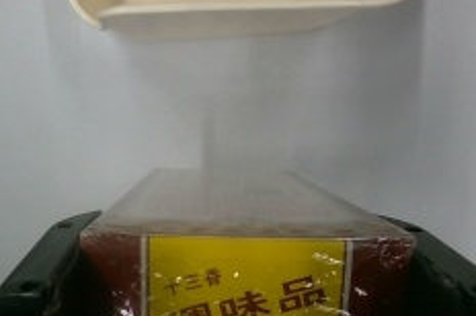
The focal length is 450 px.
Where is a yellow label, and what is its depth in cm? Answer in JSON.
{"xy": [245, 292], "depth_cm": 7.9}
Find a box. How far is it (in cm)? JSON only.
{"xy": [241, 265], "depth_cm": 7.8}
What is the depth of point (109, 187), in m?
0.265
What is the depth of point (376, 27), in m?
0.244
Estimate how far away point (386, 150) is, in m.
0.258
